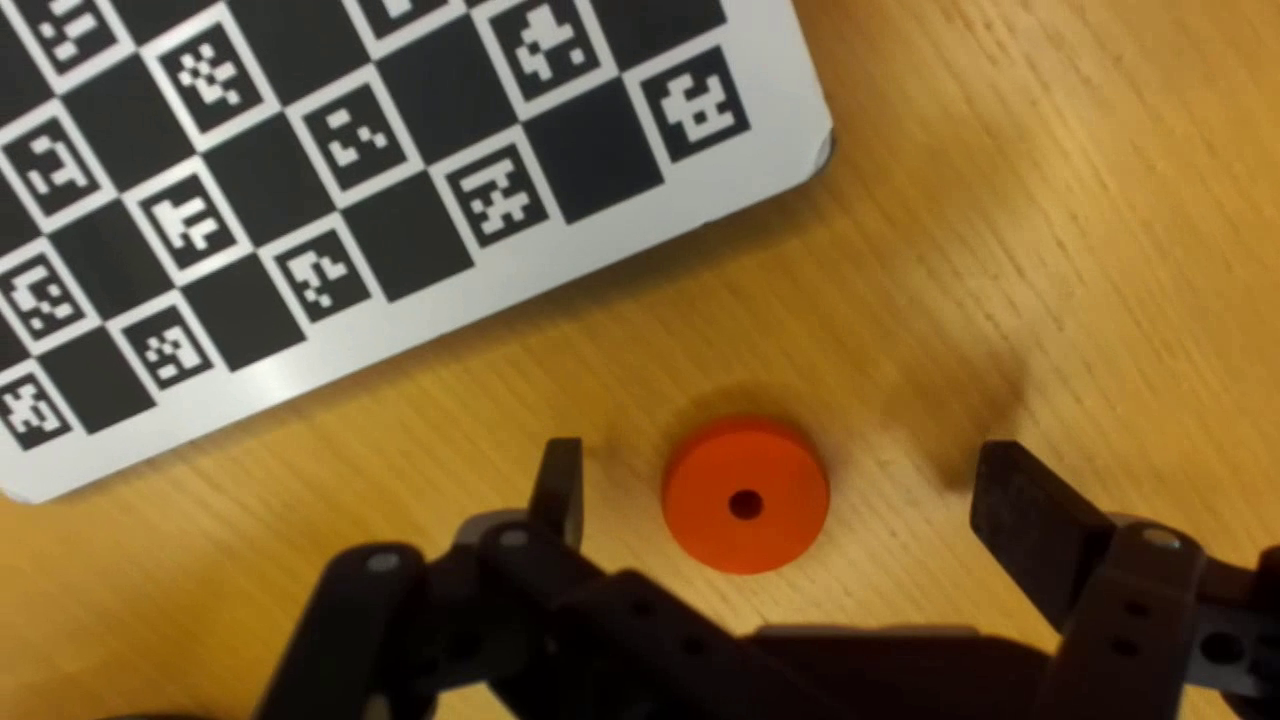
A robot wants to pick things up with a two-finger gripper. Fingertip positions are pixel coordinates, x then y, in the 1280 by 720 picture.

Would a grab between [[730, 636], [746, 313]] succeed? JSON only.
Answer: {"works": true}

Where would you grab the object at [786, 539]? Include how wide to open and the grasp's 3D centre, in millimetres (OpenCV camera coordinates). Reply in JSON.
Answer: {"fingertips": [[617, 507], [871, 464]], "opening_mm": 59, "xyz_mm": [23, 28, 168]}

